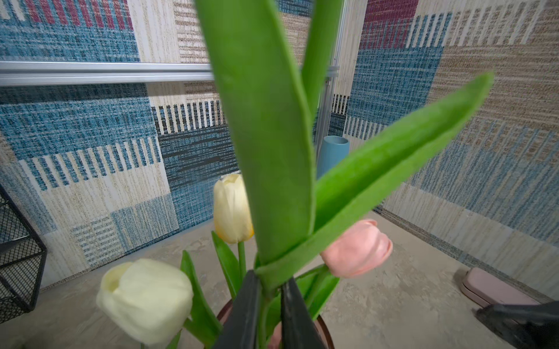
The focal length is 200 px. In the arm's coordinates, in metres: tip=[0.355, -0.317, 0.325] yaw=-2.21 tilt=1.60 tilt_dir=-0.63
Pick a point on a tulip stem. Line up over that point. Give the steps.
Tulip stem: pixel (241, 262)
Spot straight below the gripper: (266, 281)
Offset right in the picture ≈ -0.021 m
Offset up in the picture ≈ 0.054 m
Picture right, in the arm's axes = (cos(yaw), sin(yaw)) = (cos(-2.21), sin(-2.21)) = (-0.597, -0.803)
Picture up, in the arm's axes = (-sin(yaw), cos(yaw)) = (0.803, -0.597)
Move = offset right × picture right + offset up × picture up = -0.021 × (-0.597, -0.803) + 0.054 × (0.803, -0.597) = (0.056, -0.015) m
Goal = tip + move = (0.355, -0.317) + (0.056, -0.015) = (0.411, -0.332) m
Length of the move = √(0.056² + (-0.015)²) = 0.058 m
Lined up to begin with (within 0.02 m)? 0.058 ≥ 0.02, so no
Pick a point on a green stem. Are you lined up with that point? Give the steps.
Green stem: pixel (315, 287)
Spot straight below the gripper: (266, 281)
Offset right in the picture ≈ 0.038 m
Offset up in the picture ≈ 0.036 m, ignoring height (the point only appears below the landing spot because of the viewpoint)
Picture right, in the arm's axes = (cos(yaw), sin(yaw)) = (cos(-2.21), sin(-2.21)) = (-0.597, -0.803)
Picture up, in the arm's axes = (-sin(yaw), cos(yaw)) = (0.803, -0.597)
Move = offset right × picture right + offset up × picture up = 0.038 × (-0.597, -0.803) + 0.036 × (0.803, -0.597) = (0.006, -0.052) m
Goal = tip + move = (0.355, -0.317) + (0.006, -0.052) = (0.361, -0.369) m
Length of the move = √(0.006² + (-0.052)²) = 0.052 m
Lined up (within 0.02 m)? 0.052 ≥ 0.02, so no
